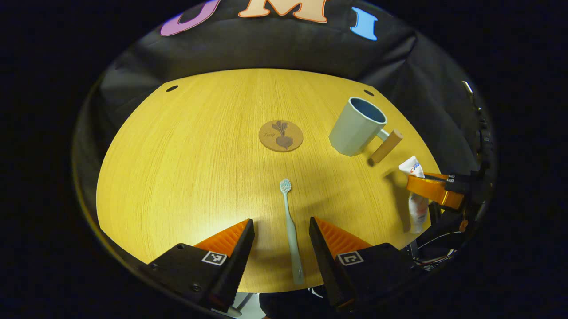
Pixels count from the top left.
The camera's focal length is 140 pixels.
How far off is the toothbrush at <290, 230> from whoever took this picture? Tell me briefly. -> Around 15.3 centimetres.
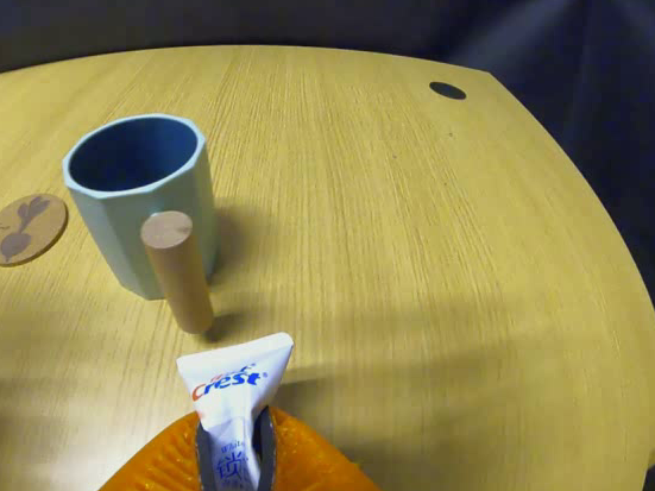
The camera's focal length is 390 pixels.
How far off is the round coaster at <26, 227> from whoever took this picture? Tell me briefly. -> Around 24.2 centimetres.
